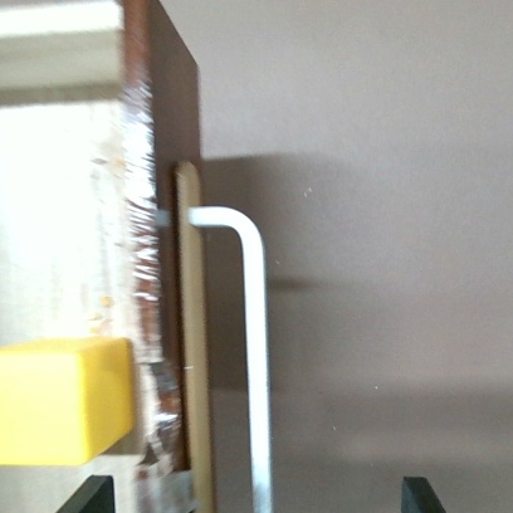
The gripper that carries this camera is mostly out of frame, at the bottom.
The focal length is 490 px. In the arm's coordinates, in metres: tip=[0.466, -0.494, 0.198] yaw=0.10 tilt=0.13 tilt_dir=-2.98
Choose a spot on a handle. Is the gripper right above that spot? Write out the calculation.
Handle: at (257, 377)
Where the gripper would land: (310, 364)
Offset right in the image ≈ -0.011 m
Offset up in the image ≈ 0.025 m (measured parallel to the ground, though from here the point appears below the landing spot)
Image right, in the arm's axes = (cos(yaw), sin(yaw)) = (cos(0.10), sin(0.10)) = (0.995, 0.100)
Image up, in the arm's axes = (-sin(yaw), cos(yaw)) = (-0.100, 0.995)
Move = offset right × image right + offset up × image up = -0.011 × (0.995, 0.100) + 0.025 × (-0.100, 0.995) = (-0.013, 0.024) m
Target = tip + move = (0.466, -0.494) + (-0.013, 0.024) = (0.453, -0.470) m
Distance to move = √((-0.013)² + 0.024²) = 0.027 m
Lined up (within 0.02 m)? 0.027 ≥ 0.02, so no
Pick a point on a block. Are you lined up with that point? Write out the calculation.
Block: at (53, 400)
Where the gripper would land: (310, 364)
Offset right in the image ≈ -0.094 m
Offset up in the image ≈ 0.021 m (measured parallel to the ground, though from here the point appears below the landing spot)
Image right, in the arm's axes = (cos(yaw), sin(yaw)) = (cos(0.10), sin(0.10)) = (0.995, 0.100)
Image up, in the arm's axes = (-sin(yaw), cos(yaw)) = (-0.100, 0.995)
Move = offset right × image right + offset up × image up = -0.094 × (0.995, 0.100) + 0.021 × (-0.100, 0.995) = (-0.096, 0.011) m
Target = tip + move = (0.466, -0.494) + (-0.096, 0.011) = (0.370, -0.483) m
Distance to move = √((-0.096)² + 0.011²) = 0.097 m
Lined up (within 0.02 m)? 0.097 ≥ 0.02, so no
